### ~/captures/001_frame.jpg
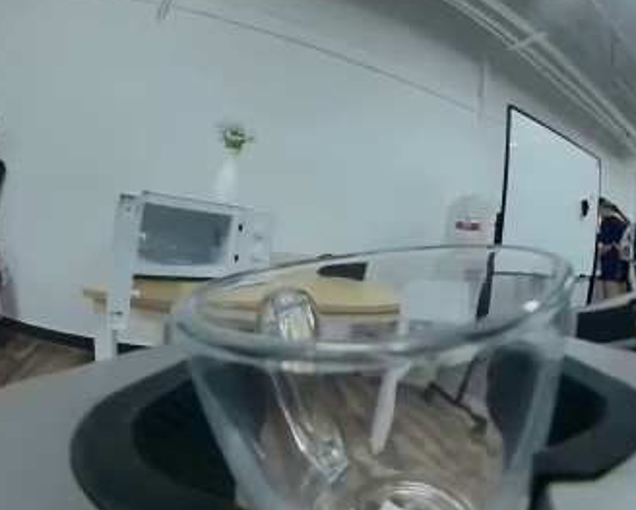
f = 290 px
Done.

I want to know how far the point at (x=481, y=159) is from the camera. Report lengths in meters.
about 2.28 meters
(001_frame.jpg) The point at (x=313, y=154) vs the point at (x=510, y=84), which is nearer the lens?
the point at (x=313, y=154)
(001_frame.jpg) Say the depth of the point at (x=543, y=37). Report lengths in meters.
about 1.57 meters
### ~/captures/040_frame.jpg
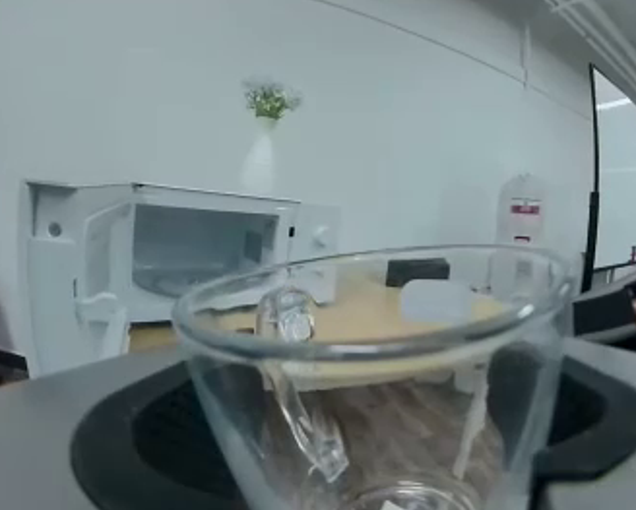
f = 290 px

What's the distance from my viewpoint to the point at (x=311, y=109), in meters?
about 1.40 meters
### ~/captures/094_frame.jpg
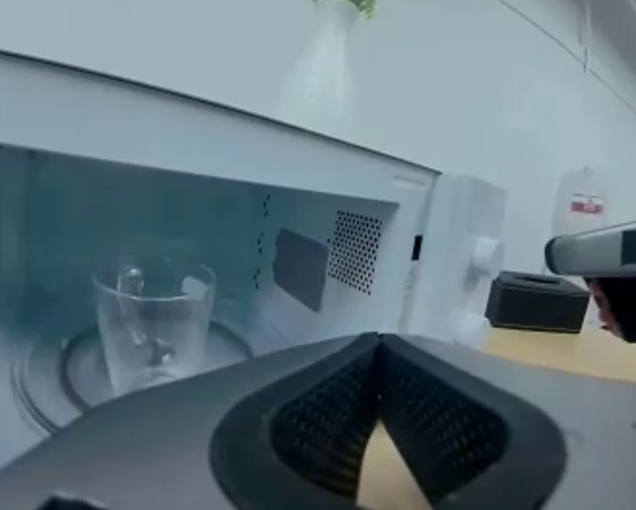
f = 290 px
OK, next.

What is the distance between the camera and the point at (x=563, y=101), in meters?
about 1.26 meters
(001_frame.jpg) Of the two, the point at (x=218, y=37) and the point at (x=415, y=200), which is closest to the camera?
the point at (x=218, y=37)
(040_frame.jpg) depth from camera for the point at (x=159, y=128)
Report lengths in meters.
about 1.25 meters
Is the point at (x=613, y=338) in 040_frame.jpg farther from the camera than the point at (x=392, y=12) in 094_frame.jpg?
nope
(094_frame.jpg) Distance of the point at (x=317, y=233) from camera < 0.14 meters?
nope
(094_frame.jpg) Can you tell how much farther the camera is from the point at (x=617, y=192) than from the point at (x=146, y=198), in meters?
about 1.30 meters
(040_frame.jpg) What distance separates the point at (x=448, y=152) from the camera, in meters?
about 1.65 meters
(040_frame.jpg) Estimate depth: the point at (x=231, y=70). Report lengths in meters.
about 1.27 meters
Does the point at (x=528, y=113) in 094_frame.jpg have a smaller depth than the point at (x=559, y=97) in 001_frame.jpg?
yep
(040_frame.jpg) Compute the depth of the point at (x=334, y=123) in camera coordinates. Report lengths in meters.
about 1.44 meters
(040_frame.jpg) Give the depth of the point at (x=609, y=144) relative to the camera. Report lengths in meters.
about 0.83 meters
